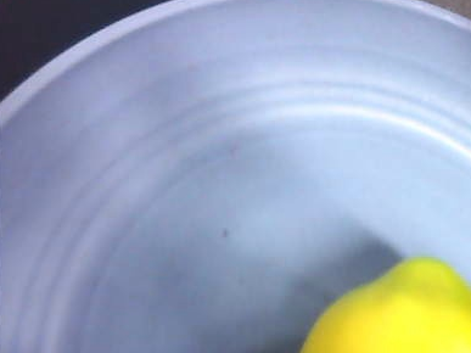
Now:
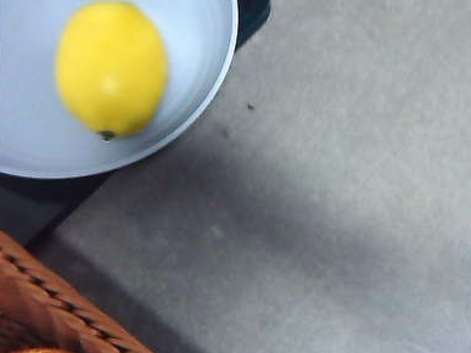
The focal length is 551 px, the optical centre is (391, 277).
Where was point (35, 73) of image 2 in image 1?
out of view
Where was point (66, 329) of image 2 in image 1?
out of view
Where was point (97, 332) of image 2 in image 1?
out of view
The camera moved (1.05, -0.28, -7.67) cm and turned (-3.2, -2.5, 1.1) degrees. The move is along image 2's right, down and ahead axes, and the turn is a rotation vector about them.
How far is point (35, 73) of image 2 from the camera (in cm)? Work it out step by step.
Match in image 1: out of view, so can't triangulate
Depth by eye ≈ 35.3 cm
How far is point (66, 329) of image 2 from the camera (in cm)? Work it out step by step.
Match in image 1: out of view, so can't triangulate
Depth by eye ≈ 27.1 cm
